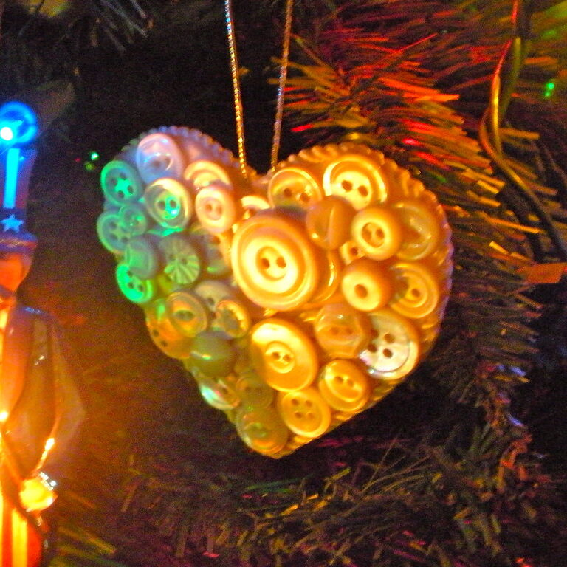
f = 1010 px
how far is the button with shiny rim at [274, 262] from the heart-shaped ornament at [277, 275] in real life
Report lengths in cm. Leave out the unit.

0.3

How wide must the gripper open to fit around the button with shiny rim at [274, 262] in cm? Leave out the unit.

2.2

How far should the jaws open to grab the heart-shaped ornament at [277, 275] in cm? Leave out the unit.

8.0

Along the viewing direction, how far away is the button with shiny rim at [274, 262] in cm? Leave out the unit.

22.1

